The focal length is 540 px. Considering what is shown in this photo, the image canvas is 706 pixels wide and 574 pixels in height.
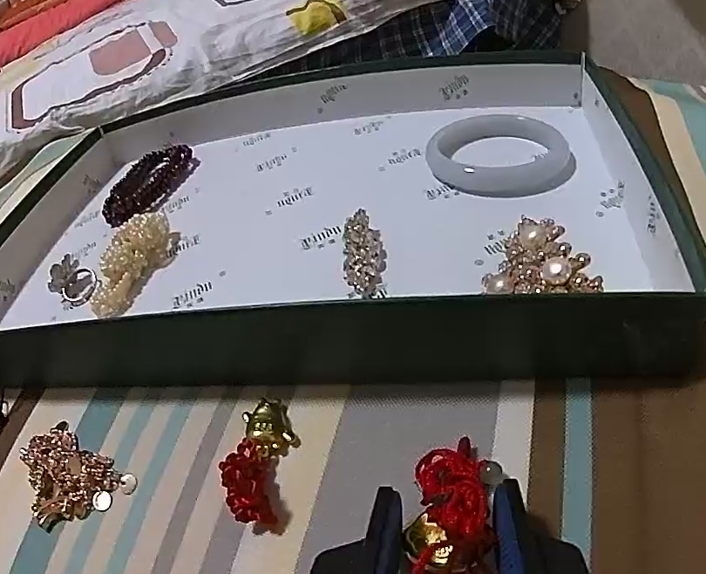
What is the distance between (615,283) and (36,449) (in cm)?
21.9

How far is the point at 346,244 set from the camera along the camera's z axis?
8.56 inches

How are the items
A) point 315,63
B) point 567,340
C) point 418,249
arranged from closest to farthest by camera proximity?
1. point 567,340
2. point 418,249
3. point 315,63

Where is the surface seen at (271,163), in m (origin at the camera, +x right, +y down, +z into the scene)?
(-0.047, -0.070, 0.295)

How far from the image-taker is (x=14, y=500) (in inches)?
6.21

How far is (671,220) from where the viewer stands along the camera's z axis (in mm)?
151

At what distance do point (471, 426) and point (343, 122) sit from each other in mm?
227

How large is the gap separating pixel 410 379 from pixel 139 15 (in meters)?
0.970

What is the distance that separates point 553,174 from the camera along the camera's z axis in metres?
0.222

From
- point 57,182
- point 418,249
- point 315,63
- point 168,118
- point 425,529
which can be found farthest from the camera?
point 315,63

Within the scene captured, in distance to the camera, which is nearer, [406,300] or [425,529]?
[425,529]

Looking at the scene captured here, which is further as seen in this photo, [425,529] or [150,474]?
[150,474]

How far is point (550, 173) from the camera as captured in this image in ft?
0.733

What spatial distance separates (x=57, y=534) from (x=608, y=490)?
171 millimetres

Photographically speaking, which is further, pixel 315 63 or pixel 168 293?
pixel 315 63

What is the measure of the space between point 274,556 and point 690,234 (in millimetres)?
151

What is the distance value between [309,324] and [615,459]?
91 millimetres

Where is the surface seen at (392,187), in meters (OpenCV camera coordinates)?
(0.018, -0.047, 0.248)

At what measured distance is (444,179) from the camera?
239 millimetres

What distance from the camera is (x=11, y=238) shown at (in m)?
0.271

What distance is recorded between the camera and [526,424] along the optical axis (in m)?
0.139

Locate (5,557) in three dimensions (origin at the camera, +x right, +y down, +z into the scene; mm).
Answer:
(-127, 85, 140)

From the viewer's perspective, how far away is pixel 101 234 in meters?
0.287
